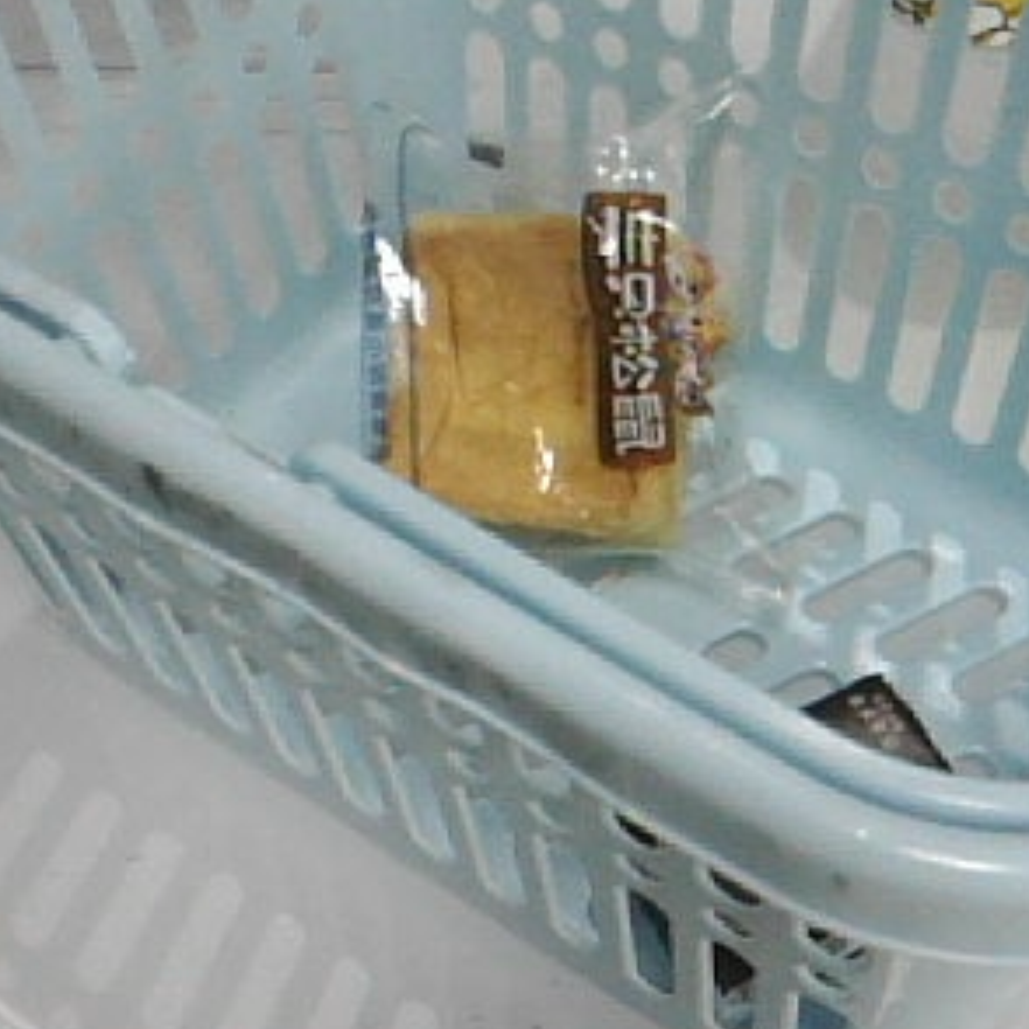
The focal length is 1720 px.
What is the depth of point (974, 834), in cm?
20.6
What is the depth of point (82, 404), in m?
0.238
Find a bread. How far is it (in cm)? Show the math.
Position in the image: (491, 414)
Edges: (535, 215), (535, 526)
Size in pixels = 526 − 215 = 311 px
Actual size ≈ 7.3 cm
Distance from the camera = focal length × actual size ÷ size in pixels = 1720 × 7.3 ÷ 311 = 40.4 cm
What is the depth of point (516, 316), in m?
0.409
